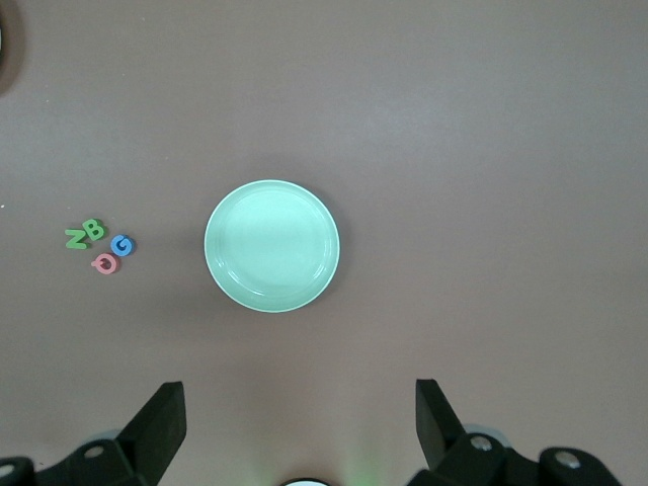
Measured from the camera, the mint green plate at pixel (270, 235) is 59.4 cm away.
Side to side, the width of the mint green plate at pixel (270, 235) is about 19.7 cm.
